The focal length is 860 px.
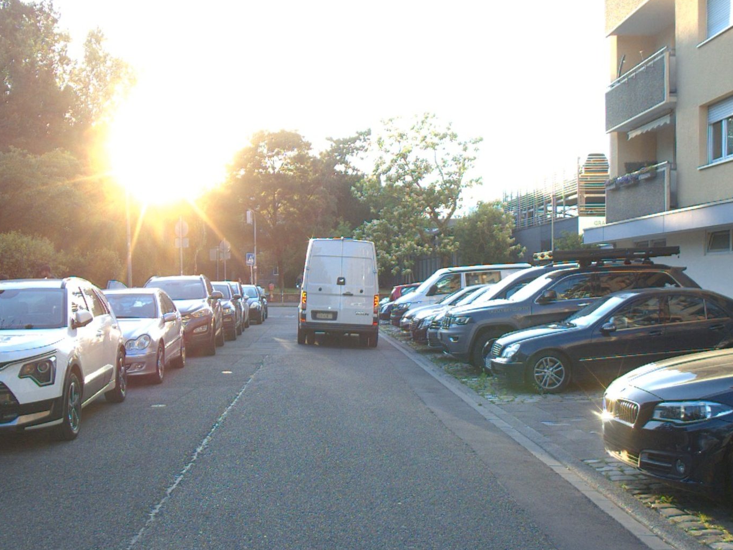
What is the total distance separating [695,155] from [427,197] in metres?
38.1

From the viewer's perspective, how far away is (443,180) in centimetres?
6127

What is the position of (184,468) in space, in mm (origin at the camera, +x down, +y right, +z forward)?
(1506, -1491, 7020)

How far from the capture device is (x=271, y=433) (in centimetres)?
865

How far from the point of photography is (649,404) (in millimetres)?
6230

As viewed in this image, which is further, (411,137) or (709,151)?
(411,137)

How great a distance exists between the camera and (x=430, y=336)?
18.3 m

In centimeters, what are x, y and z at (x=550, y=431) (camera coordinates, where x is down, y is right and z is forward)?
(161, 199, 940)

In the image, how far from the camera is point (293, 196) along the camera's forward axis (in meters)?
76.6

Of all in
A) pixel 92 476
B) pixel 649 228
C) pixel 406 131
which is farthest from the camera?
pixel 406 131

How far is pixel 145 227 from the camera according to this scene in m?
39.3

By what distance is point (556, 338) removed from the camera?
1264 centimetres

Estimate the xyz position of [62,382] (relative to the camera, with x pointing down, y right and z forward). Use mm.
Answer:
(940, -2786, 7835)

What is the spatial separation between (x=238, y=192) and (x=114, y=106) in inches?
715

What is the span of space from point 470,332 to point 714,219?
22.6 ft

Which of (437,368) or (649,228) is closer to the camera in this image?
(437,368)

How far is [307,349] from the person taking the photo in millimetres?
20172

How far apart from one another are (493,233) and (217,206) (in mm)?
27473

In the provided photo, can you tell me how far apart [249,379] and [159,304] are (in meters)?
2.00

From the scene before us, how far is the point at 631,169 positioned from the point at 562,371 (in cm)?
1512

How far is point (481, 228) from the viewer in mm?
70370

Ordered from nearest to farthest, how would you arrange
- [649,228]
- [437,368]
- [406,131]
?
[437,368], [649,228], [406,131]

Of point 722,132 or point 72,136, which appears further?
point 72,136
